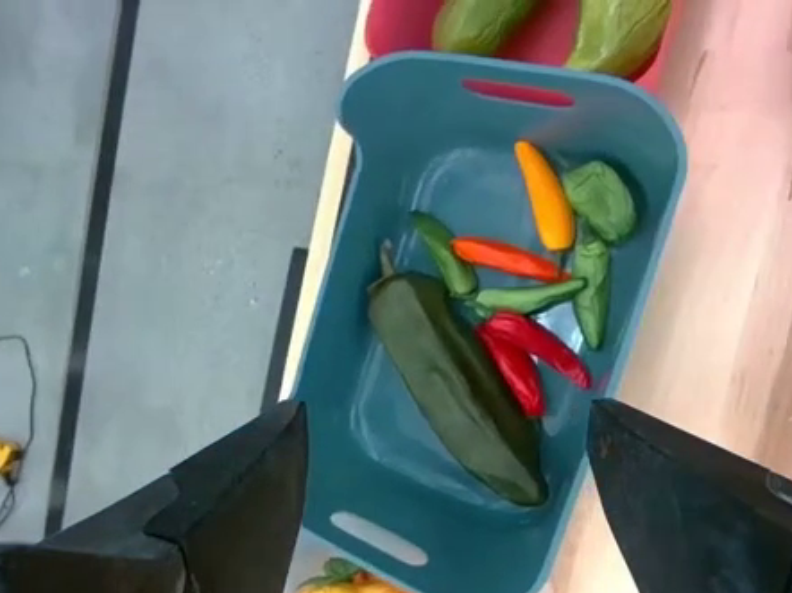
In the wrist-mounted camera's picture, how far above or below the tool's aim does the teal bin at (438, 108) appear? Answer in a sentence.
Looking through the wrist camera, the vertical separation between the gripper's forward line and the teal bin at (438, 108) is 6.0 cm up.
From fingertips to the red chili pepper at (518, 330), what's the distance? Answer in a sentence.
The distance from the fingertips to the red chili pepper at (518, 330) is 17.0 cm.
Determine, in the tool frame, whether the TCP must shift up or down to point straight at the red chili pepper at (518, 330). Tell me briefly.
Go down.
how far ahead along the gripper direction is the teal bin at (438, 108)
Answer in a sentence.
For the fingertips to be even with the teal bin at (438, 108), the arm must advance 18.2 cm.
